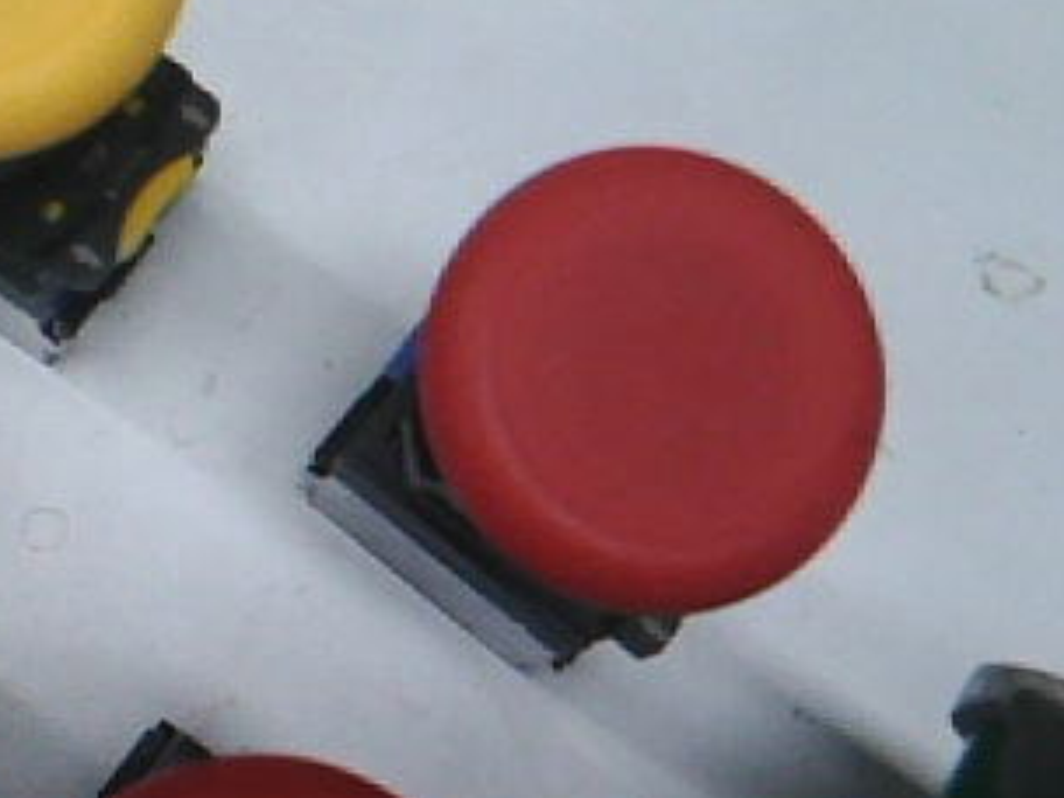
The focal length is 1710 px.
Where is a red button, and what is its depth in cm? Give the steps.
Location: (649, 355)
Opposite edges: (446, 277), (860, 484)
Size in the image = √((860 - 446)² + (484 - 277)²) = 463 px
Actual size ≈ 3.7 cm
Depth = focal length · actual size / size in the image = 1710 · 3.7 / 463 = 13.7 cm
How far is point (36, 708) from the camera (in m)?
0.197
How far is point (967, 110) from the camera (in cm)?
22.9
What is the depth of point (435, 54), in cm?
21.9
